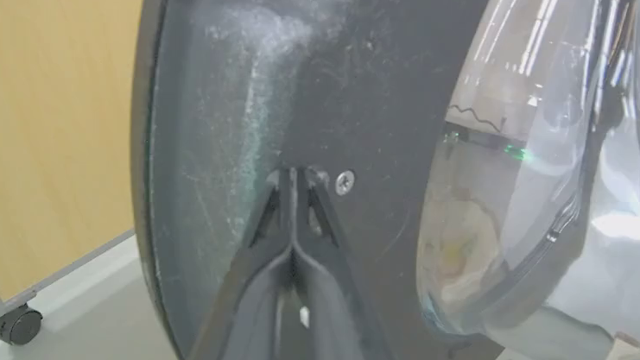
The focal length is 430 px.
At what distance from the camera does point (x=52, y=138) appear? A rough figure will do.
69 centimetres
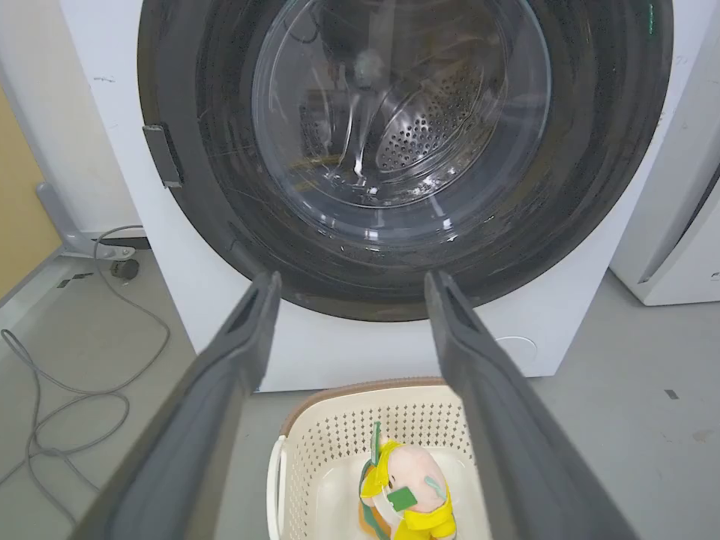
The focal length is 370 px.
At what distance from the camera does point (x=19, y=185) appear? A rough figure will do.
82 centimetres
